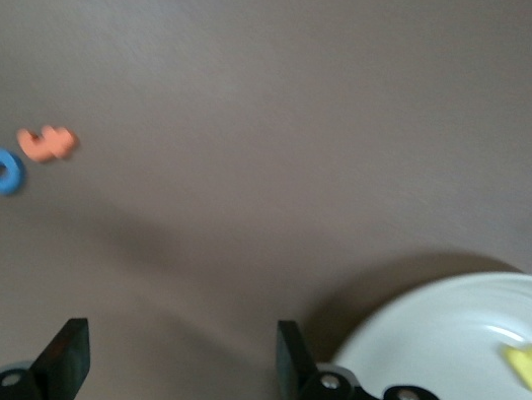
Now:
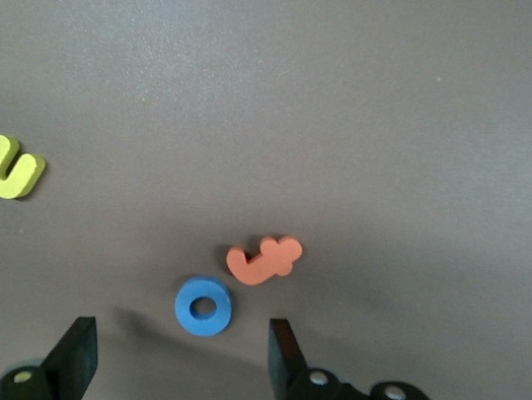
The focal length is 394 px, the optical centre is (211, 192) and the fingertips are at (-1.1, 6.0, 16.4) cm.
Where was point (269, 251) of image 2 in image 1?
[48, 136]
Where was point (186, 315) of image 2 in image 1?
out of view
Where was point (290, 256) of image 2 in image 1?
[63, 143]
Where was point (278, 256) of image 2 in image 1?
[54, 141]
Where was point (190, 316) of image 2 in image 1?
out of view
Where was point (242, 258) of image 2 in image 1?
[29, 138]
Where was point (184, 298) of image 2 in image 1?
out of view
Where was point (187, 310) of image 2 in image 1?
out of view
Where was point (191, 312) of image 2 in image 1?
out of view
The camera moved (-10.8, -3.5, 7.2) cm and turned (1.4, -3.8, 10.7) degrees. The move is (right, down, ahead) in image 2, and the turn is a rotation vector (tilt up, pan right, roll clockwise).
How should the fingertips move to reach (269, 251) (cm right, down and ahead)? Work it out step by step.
Same point in image 1: (48, 136)
Lens distortion: small
Corrected for the turn = (48, 136) rotated by (-1.4, 3.8, -10.7) degrees = (72, 175)
Disparity in x = 72 - 269 = -197 px
Pixels from centre = 72 - 211 = -139 px
Depth = (focal length * move right - pixels from centre * move ahead) / disparity = (394 * (-10.8) - (-139) * 7.2) / (-197) = (-4255.2 - (-1000.8)) / (-197) = -3254.4 / (-197) = 16.5 cm
Right of the camera = (x - centre x) * depth / focal length = (269 - 211) * 16.5 / 394 = 2.4 cm
Down from the camera = (y - centre y) * depth / focal length = (251 - 192) * 16.5 / 394 = 2.5 cm
Offset = (right, down, depth) - fingertips = (2.4, 2.5, 16.5) - (-1.1, 6.0, 16.4) = (3.5, -3.5, 0.1) cm
If I closed now, would that point be between the fingertips? no
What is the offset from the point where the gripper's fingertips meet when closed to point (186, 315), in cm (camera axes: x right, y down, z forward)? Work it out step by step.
Same point in image 1: out of view, so can't triangulate
Depth ≈ 17.0 cm
Right of the camera = (x - centre x) * depth / focal length = (186 - 211) * 17.0 / 394 = -1.1 cm
Down from the camera = (y - centre y) * depth / focal length = (315 - 192) * 17.0 / 394 = 5.3 cm
Offset = (right, down, depth) - fingertips = (-1.1, 5.3, 17.0) - (-1.1, 6.0, 16.4) = (0.0, -0.7, 0.6) cm
If I closed now, would that point be between the fingertips? maybe
